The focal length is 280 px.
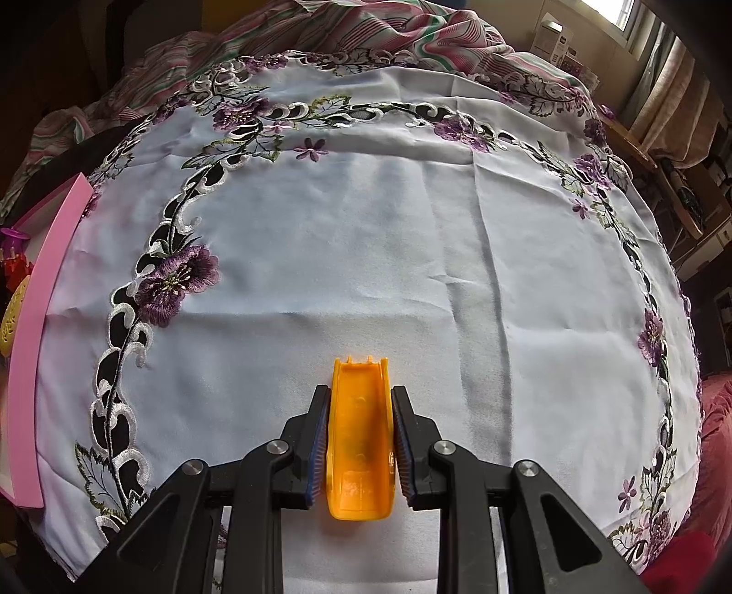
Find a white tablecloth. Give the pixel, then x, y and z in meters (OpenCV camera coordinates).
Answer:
[366, 236], at (0.004, -0.050, 0.164)

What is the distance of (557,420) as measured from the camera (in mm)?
126

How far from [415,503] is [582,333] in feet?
0.553

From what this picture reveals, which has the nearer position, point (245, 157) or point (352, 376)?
point (352, 376)

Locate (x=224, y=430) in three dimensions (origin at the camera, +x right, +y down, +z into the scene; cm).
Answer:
(-6.4, 5.2, 11.5)

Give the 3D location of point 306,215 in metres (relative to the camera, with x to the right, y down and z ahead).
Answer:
(-0.034, -0.066, 0.167)

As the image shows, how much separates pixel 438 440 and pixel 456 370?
58 millimetres

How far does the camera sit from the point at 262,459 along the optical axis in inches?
2.79

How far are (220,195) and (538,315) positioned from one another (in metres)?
0.231

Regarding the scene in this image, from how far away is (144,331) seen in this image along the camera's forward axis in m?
0.129

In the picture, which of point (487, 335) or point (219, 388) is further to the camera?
point (487, 335)

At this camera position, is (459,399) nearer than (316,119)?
Yes

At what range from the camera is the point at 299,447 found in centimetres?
7.8

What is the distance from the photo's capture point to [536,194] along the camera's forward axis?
0.198 metres

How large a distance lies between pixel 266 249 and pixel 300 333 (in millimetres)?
58

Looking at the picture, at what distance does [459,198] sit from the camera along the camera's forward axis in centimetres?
18.4

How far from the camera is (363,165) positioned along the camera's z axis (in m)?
0.191

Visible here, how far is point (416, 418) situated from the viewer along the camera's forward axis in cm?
9.6
